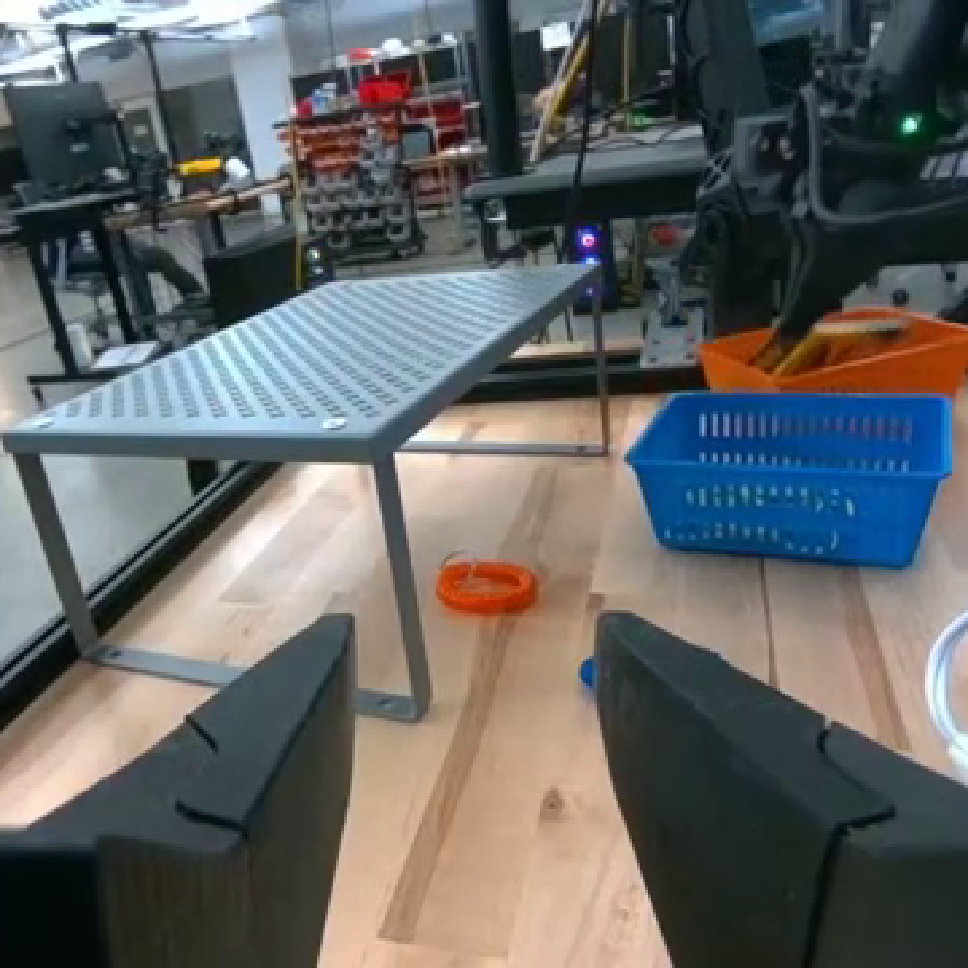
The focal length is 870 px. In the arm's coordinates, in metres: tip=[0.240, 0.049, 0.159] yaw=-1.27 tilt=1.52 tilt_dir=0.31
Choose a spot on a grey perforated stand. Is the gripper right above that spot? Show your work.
Grey perforated stand: at (313, 388)
Going straight down, the gripper lands: below the image
Gap right in the image ~ -0.063 m
Gap up in the image ~ 0.303 m
Image right, in the arm's axes = (cos(yaw), sin(yaw)) = (cos(-1.27), sin(-1.27)) = (0.296, -0.955)
Image up, in the arm's axes = (-sin(yaw), cos(yaw)) = (0.955, 0.296)
Move = gap right * image right + gap up * image up = -0.063 * (0.296, -0.955) + 0.303 * (0.955, 0.296) = (0.271, 0.150) m
New position = tip + move = (0.240, 0.049) + (0.271, 0.150) = (0.511, 0.199) m
Distance to move = sqrt(0.271**2 + 0.150**2) = 0.310 m
Lined up (within 0.02 m)? 0.310 >= 0.02, so no
